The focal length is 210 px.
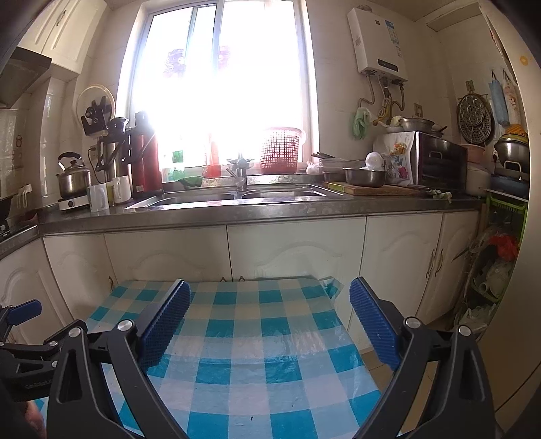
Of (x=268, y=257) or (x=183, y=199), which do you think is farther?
(x=183, y=199)

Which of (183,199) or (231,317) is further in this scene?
(183,199)

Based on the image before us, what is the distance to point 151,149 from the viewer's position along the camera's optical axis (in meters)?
0.780

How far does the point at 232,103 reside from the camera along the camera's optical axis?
1.021 m

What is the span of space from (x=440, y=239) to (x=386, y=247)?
0.310 metres

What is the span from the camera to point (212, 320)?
39.9 cm

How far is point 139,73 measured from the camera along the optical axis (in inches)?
33.70

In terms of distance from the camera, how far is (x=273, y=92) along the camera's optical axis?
1032 millimetres

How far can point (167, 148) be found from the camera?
95.5 centimetres

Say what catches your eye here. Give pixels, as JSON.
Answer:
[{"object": "sink", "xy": [237, 196]}]

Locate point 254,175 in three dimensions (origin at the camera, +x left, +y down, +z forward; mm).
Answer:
(87, -243, 1022)

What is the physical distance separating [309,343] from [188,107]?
1.237 meters

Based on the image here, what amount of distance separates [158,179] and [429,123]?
127.3 centimetres

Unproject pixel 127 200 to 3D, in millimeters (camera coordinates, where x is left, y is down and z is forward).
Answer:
(582, -94, 694)

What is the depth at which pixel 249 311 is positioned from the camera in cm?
43.5

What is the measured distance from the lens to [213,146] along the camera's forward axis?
3.338 feet

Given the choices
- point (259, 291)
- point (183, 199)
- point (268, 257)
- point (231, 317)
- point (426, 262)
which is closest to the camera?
point (231, 317)

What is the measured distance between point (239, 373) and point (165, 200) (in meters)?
0.787
